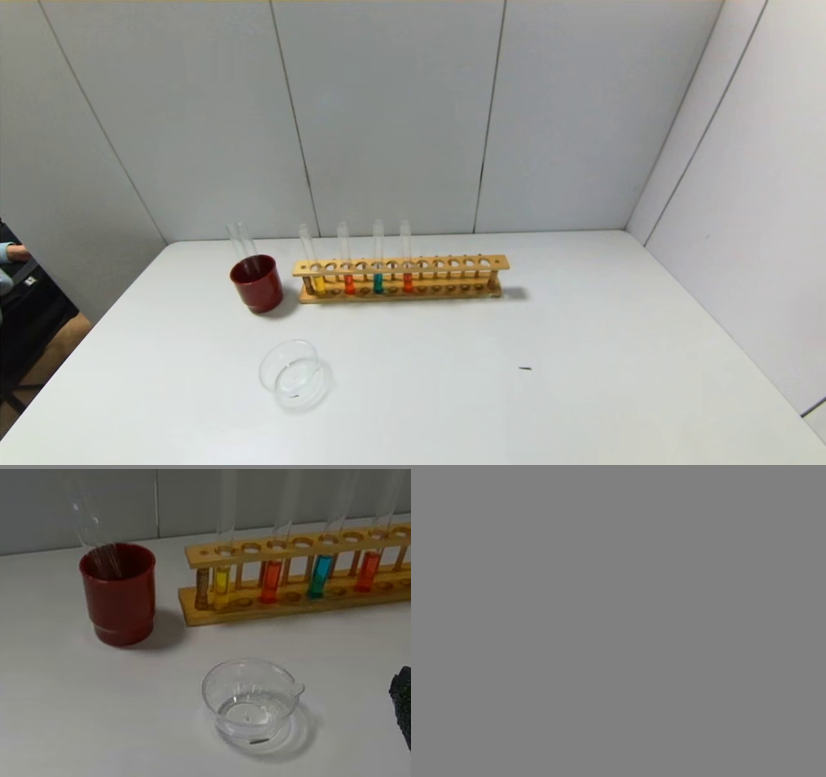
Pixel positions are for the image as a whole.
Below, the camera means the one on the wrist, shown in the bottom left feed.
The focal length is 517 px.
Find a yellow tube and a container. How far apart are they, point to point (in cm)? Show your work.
Yellow tube: pixel (221, 581), depth: about 58.4 cm
Container: pixel (252, 703), depth: about 50.6 cm
Gap across the image: about 14.0 cm
Depth gap = 58.4 - 50.6 = 7.8 cm
Distance = sqrt(gap across the image^2 + depth gap^2) = sqrt(14.0^2 + 7.8^2) = 16.0 cm
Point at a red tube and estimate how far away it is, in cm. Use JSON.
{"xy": [270, 581], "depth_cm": 58.8}
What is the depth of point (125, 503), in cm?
72.0
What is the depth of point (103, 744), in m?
0.49
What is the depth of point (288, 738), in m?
0.48
